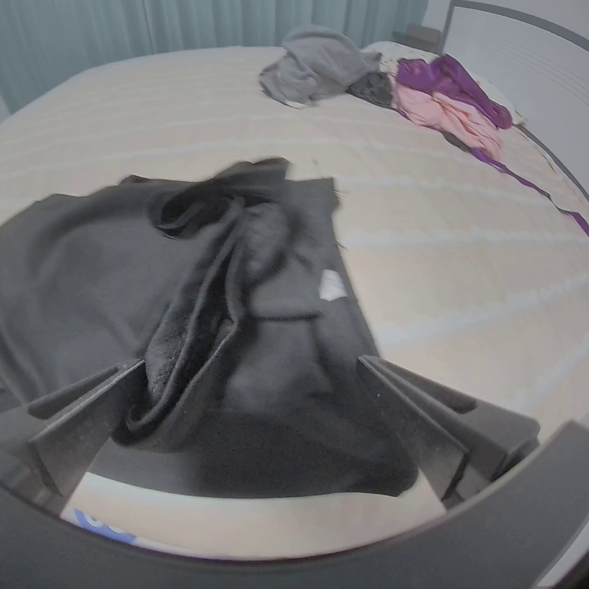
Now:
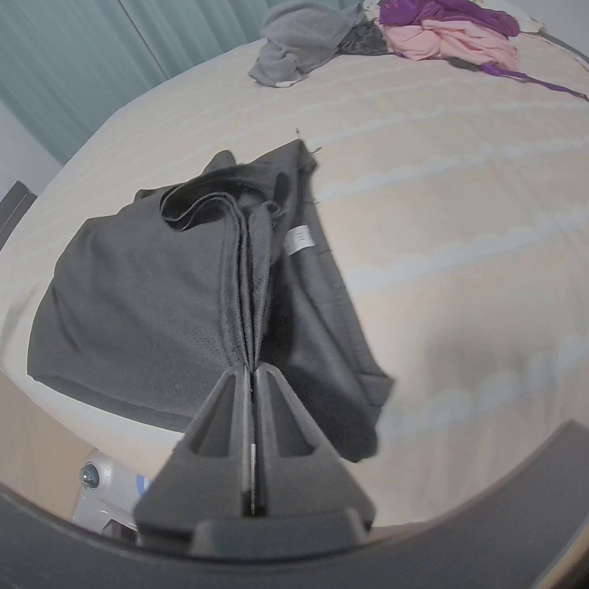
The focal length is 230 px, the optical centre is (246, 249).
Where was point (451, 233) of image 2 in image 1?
[451, 302]
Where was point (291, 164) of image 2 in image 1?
[326, 202]
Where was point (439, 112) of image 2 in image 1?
[439, 185]
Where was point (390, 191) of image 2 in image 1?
[406, 253]
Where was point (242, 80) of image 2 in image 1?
[246, 83]
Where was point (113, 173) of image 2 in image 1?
[79, 138]
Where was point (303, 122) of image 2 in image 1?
[320, 154]
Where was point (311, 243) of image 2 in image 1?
[343, 291]
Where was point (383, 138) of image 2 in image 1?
[397, 197]
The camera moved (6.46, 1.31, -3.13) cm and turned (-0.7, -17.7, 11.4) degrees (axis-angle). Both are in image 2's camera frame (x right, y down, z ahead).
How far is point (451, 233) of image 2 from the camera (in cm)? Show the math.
Match in image 1: (451, 302)
Lens distortion: too large to triangulate
Depth by eye ≈ 11.1 cm
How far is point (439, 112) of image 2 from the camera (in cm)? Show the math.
Match in image 1: (439, 185)
Lens distortion: too large to triangulate
Depth by eye ≈ 16.9 cm
